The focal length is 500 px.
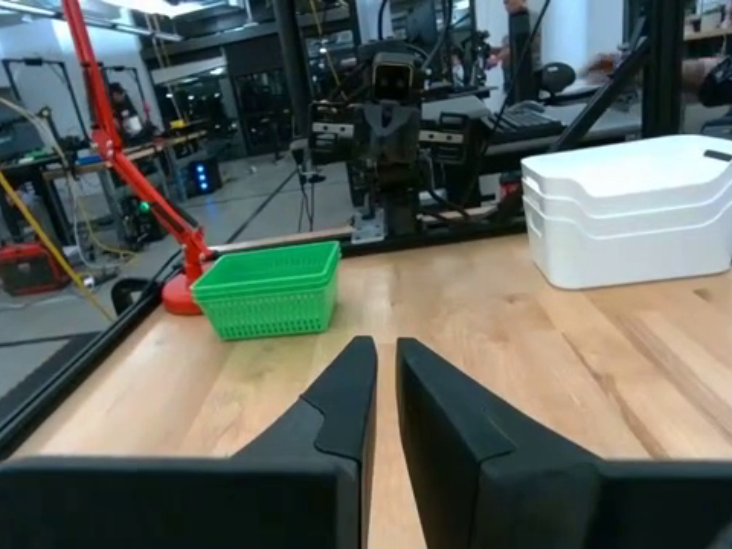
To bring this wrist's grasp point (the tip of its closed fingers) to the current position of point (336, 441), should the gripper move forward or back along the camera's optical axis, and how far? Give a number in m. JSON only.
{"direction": "back", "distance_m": 0.047}

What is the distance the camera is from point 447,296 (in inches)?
22.82

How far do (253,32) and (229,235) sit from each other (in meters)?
1.934

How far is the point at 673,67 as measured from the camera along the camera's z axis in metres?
0.691

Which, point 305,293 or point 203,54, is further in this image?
point 203,54

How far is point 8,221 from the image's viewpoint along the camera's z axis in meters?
3.613

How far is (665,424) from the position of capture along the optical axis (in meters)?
0.341

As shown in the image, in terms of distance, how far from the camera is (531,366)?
1.392 ft

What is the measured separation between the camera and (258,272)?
0.620 m

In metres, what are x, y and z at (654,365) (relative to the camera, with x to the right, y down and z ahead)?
(0.229, 0.072, 0.403)

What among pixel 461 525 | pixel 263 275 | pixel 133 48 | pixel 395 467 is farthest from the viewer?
pixel 133 48

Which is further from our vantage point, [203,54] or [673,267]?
[203,54]

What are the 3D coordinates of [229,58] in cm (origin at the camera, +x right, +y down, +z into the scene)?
(-113.6, -179.1, 404.2)

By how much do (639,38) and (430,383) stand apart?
0.784 m

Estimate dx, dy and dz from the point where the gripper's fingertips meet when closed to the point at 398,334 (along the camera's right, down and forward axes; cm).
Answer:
(3.0, 4.2, 40.3)

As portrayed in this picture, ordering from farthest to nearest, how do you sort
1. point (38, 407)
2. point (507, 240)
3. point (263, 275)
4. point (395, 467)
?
point (507, 240)
point (263, 275)
point (38, 407)
point (395, 467)

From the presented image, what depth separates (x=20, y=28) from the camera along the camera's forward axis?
3963 mm

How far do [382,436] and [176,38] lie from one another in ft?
14.744

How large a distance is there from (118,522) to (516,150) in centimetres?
116.2

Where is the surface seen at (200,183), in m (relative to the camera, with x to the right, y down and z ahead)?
(-1.426, -0.780, 4.178)

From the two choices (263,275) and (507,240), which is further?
(507,240)

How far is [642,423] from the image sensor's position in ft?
1.132

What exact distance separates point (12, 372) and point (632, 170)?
2863mm

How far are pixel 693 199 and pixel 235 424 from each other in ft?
1.583

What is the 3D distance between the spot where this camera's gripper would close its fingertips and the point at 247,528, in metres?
0.075

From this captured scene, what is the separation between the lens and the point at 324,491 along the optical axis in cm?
3.5

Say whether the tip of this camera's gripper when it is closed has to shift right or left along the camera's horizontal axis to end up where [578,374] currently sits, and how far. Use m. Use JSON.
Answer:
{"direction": "right", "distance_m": 0.167}
